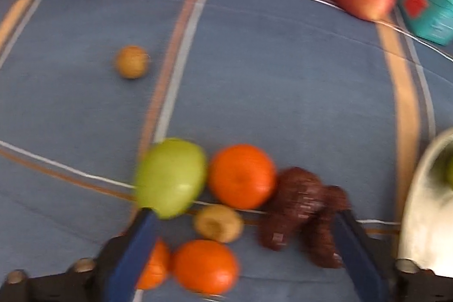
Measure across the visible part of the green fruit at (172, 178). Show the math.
True size ≈ 4.0 cm
Opposite edges: (139, 162), (201, 192)
Apparent size = √((201 - 139)² + (192 - 162)²) = 69 px
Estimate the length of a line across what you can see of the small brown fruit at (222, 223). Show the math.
True size ≈ 3.1 cm
Opposite edges: (193, 216), (243, 229)
Apparent size = √((243 - 193)² + (229 - 216)²) = 52 px
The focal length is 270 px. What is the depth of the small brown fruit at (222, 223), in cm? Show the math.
Depth = focal length × true size / apparent size = 270 × 3.1 / 52 = 16.1 cm
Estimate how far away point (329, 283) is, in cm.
15.9
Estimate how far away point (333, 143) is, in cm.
19.3
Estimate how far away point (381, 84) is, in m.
0.22
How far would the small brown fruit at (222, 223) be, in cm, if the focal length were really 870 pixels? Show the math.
Depth = focal length × true size / apparent size = 870 × 3.1 / 52 = 51.9 cm
